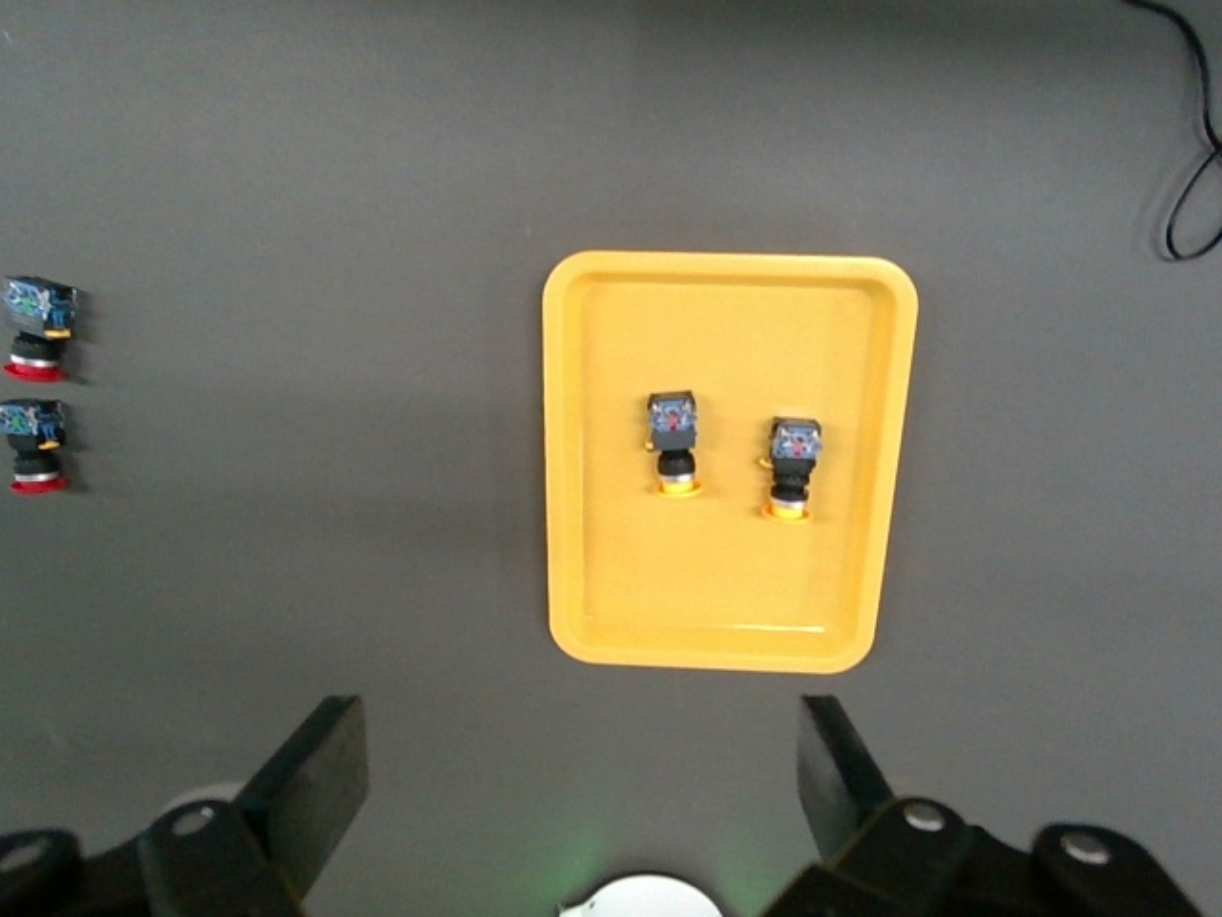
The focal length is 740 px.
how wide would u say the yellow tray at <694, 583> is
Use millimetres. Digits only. 264
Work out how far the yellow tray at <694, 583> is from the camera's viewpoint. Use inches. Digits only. 24.6
